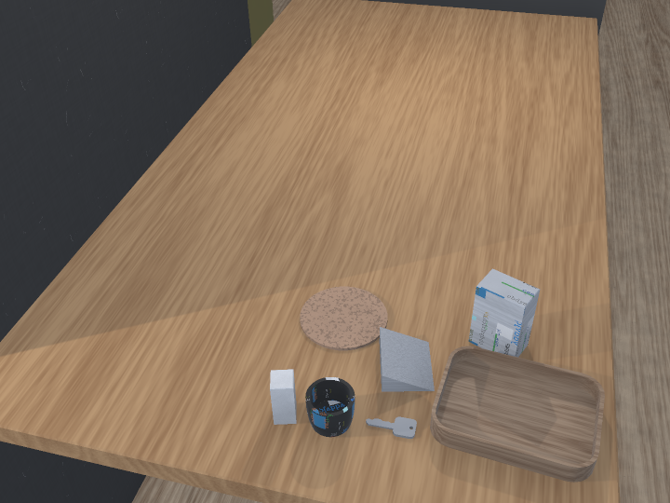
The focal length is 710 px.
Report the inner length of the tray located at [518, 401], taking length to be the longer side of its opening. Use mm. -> 153 millimetres
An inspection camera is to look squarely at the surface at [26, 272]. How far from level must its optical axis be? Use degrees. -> 0°
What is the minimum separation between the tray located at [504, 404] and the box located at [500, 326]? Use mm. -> 10 millimetres
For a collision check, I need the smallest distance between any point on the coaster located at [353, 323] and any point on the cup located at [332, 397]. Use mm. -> 74 millimetres
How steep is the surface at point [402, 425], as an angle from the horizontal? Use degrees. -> 0°
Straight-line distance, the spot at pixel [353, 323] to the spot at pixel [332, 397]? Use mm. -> 118 millimetres
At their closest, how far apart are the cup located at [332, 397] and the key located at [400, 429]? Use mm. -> 14 millimetres
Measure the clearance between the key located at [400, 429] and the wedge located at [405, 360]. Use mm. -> 36 millimetres
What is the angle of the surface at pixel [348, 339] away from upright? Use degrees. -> 90°
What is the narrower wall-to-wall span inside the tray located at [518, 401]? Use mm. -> 111 millimetres
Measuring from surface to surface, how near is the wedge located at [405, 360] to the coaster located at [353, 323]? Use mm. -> 5 millimetres
